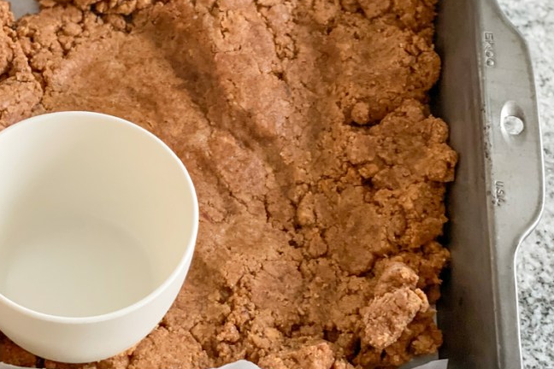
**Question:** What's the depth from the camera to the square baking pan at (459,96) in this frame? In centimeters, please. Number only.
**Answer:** 50.4

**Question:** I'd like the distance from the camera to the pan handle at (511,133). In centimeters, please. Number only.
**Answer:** 48.2

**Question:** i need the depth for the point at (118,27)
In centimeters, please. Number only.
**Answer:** 54.2

